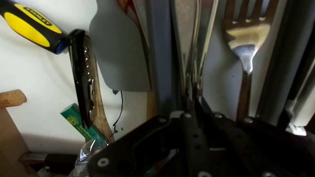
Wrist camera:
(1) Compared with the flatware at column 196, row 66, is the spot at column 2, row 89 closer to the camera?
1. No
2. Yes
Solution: 1
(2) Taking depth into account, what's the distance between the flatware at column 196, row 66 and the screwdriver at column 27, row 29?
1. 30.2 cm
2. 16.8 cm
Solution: 2
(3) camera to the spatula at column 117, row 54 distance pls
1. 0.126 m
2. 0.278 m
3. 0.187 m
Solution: 3
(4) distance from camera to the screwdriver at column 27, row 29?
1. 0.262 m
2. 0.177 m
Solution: 2
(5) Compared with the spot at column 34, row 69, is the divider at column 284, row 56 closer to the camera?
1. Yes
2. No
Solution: 1
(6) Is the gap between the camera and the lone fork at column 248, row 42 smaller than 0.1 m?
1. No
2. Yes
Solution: 1
